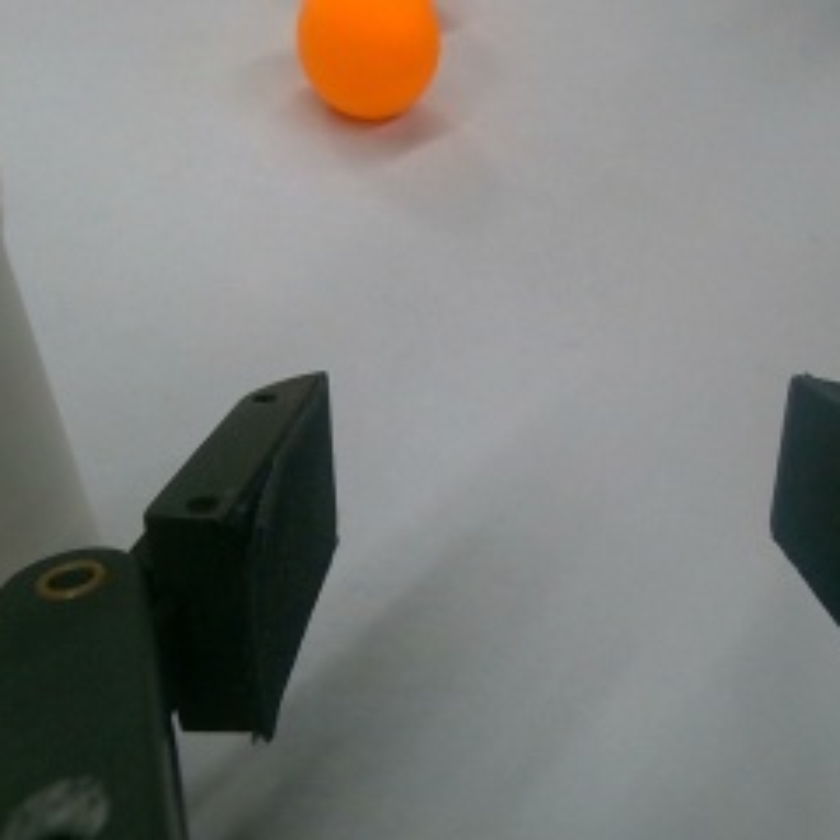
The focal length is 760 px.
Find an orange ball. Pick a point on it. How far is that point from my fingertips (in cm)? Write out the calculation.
Where the fingertips would meet: pixel (544, 470), depth: about 11.4 cm
Orange ball: pixel (369, 40), depth: about 20.1 cm
Forward = object depth - fingertip depth = 20.1 - 11.4 = 8.7 cm
Right of the fingertips: about -3.9 cm
Down from the fingertips: about -10.8 cm
Straight-line distance = sqrt(forward^2 + right^2 + down^2) = sqrt(8.7^2 + (-3.9)^2 + (-10.8)^2) = 14.4 cm
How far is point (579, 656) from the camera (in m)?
0.143
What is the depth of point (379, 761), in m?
0.127
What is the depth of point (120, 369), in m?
0.163
